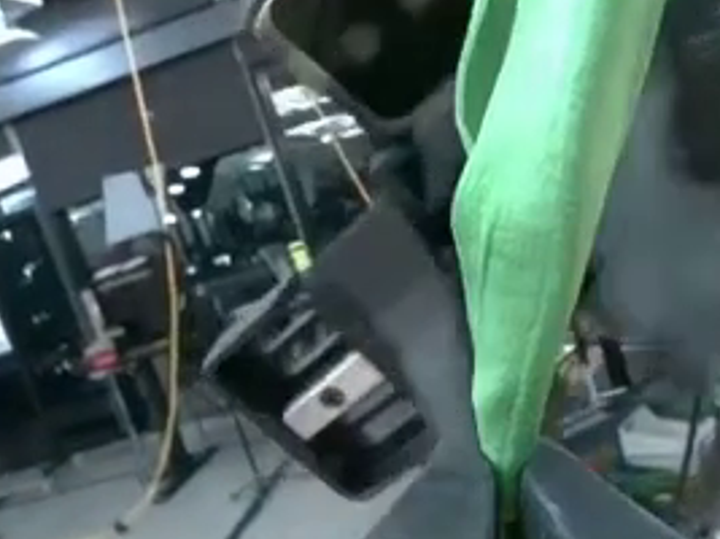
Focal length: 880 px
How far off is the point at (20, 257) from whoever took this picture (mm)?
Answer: around 4929 mm
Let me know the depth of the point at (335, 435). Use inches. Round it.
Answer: around 8 in
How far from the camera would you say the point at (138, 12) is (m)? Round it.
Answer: around 4.86 m
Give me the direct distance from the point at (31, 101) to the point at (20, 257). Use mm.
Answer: around 856 mm
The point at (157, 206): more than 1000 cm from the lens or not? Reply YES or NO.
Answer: NO
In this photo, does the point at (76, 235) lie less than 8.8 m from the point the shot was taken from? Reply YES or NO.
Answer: YES
